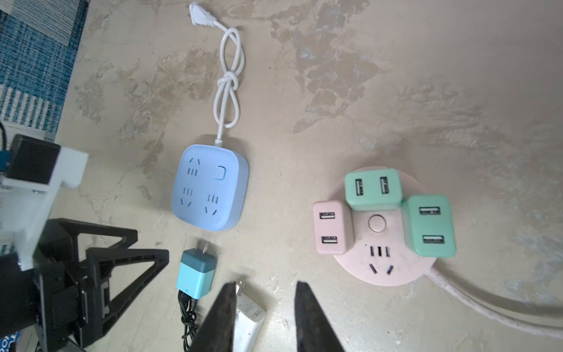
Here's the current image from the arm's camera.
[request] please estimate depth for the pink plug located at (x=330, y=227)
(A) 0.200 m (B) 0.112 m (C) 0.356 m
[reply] A
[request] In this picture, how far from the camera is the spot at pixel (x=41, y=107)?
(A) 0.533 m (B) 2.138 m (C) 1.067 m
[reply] A
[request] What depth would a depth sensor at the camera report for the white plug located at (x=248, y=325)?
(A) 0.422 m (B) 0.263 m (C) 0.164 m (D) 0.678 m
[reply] B
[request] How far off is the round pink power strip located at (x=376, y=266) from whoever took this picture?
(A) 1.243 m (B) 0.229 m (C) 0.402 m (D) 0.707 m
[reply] B
